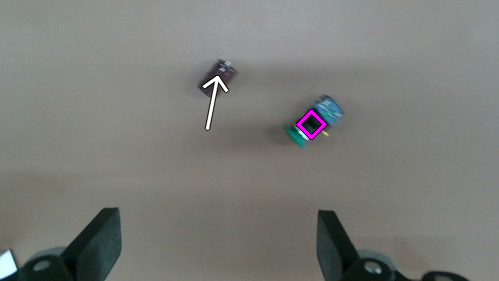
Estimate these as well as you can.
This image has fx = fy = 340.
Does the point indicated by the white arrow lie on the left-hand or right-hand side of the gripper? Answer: Left
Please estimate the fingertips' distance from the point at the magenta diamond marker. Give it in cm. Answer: ~33.0cm
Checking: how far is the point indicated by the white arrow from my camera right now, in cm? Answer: ~47.0cm
